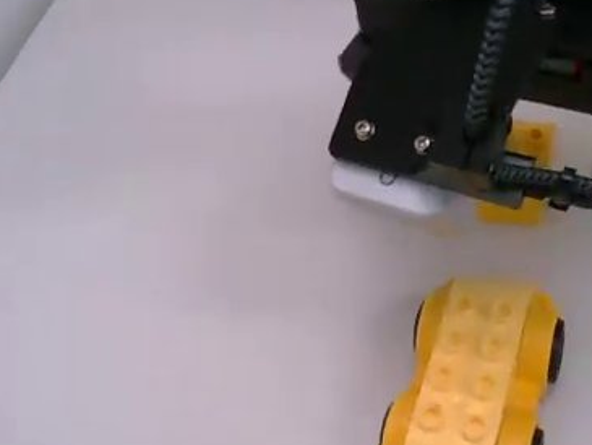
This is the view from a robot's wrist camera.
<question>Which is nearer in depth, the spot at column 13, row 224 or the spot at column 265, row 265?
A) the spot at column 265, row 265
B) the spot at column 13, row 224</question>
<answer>A) the spot at column 265, row 265</answer>
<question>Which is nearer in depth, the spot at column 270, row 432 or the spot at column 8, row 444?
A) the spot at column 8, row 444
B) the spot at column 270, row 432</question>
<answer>B) the spot at column 270, row 432</answer>
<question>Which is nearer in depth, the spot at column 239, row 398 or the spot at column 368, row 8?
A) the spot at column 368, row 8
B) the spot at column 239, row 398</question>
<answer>A) the spot at column 368, row 8</answer>
